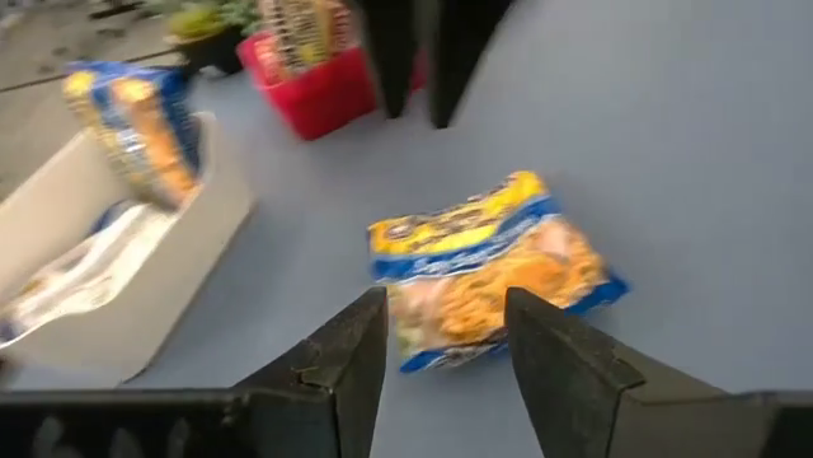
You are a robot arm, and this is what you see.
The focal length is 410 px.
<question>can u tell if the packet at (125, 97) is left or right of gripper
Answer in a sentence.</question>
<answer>The side of the gripper that the packet at (125, 97) is on is the left.</answer>
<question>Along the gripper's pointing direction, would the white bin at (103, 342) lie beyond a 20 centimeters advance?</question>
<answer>No.</answer>
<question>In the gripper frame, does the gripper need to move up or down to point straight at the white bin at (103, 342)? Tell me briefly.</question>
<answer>You'd move down.</answer>
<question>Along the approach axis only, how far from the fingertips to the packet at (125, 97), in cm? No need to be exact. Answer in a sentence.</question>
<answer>Looking down the gripper's axis, the fingertips are behind the packet at (125, 97) by 20 centimeters.</answer>
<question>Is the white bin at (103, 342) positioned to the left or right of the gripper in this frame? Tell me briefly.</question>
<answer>The white bin at (103, 342) lies to the gripper's left.</answer>
